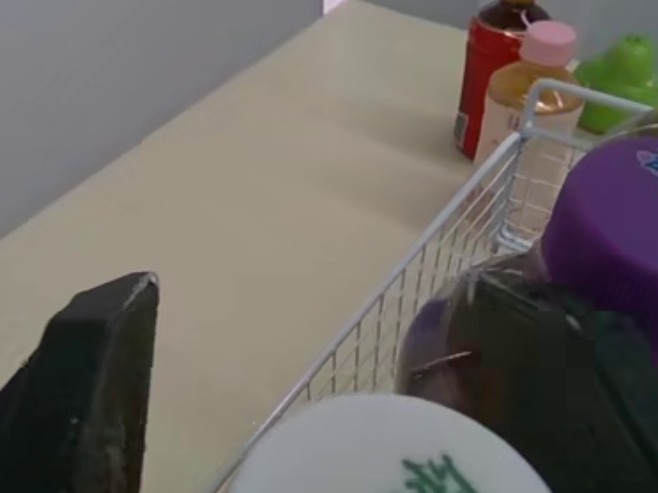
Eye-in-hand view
The spot at 0,304 appears at a camera distance of 18.8 inches.
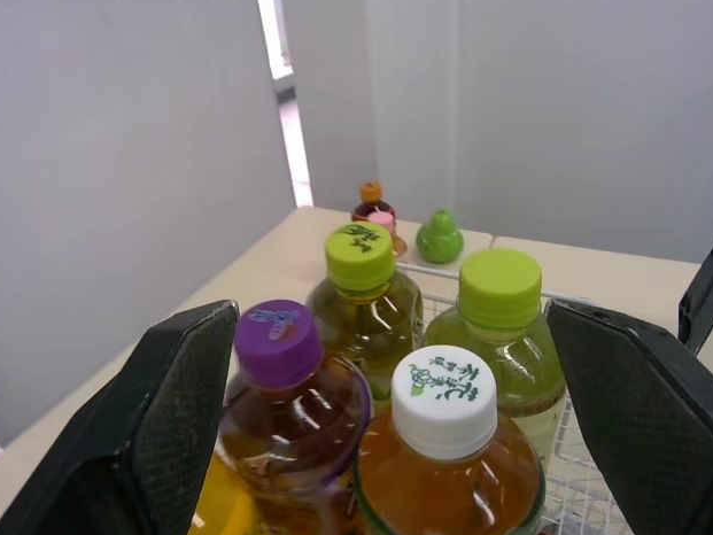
The spot at 607,470 appears at a camera distance of 3.1 inches.
